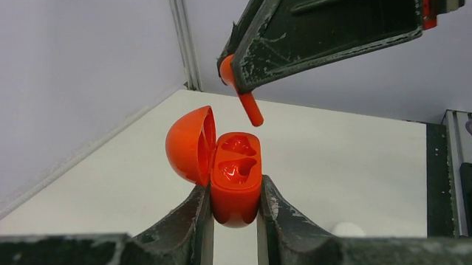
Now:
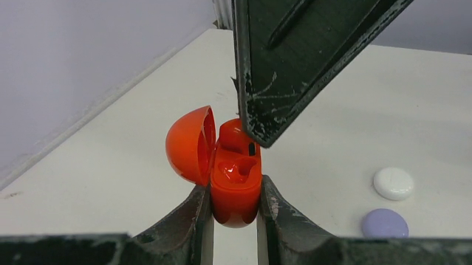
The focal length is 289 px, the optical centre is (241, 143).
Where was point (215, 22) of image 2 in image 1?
[185, 83]
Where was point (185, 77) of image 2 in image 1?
[157, 135]
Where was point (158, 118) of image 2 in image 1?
[129, 176]
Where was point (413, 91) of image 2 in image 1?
[361, 152]
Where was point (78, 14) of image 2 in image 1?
[57, 77]
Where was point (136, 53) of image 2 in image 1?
[109, 112]
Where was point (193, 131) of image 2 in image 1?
moved
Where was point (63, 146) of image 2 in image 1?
[28, 205]
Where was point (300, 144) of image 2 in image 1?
hidden
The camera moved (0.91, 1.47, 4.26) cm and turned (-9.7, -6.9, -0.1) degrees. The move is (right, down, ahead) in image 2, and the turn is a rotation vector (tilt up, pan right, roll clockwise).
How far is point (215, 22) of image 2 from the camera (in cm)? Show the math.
Same point in image 1: (185, 83)
Lens distortion: small
Without the rotation = (185, 83) rotated by (9.7, 6.9, 0.1) degrees = (219, 31)
Parallax in y = 31 − 22 = 9 px, too small to triangulate
Depth ≈ 89.7 cm
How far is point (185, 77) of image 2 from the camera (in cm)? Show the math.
Same point in image 1: (157, 135)
Lens distortion: small
Without the rotation = (157, 135) rotated by (9.7, 6.9, 0.1) degrees = (193, 86)
Parallax in y = 86 − 77 = 9 px, too small to triangulate
Depth ≈ 68.9 cm
